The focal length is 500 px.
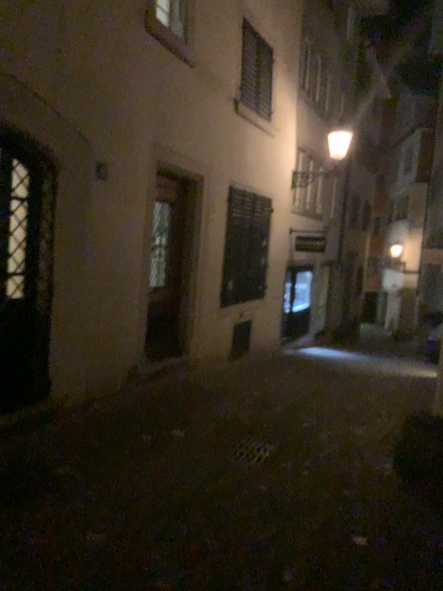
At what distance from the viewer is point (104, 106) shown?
4.78 meters

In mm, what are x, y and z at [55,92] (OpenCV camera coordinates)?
(-1404, -1670, 4230)

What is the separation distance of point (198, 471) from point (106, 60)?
378 centimetres

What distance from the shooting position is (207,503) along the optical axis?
339 cm

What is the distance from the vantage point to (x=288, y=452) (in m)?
4.50

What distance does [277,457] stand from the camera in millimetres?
4371

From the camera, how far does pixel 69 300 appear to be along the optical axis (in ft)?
15.6

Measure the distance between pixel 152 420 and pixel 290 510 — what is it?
75.1 inches

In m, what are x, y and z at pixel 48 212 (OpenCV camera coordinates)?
(-1.57, -0.70, 4.54)

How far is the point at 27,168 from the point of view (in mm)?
4320

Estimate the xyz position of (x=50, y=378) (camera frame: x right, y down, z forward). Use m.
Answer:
(-1.61, 0.85, 4.71)

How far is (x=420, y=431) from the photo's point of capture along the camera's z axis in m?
3.97

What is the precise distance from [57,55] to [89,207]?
1.36m

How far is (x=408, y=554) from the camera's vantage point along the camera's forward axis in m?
2.88

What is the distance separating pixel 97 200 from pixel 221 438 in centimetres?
261

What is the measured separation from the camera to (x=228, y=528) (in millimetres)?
3074
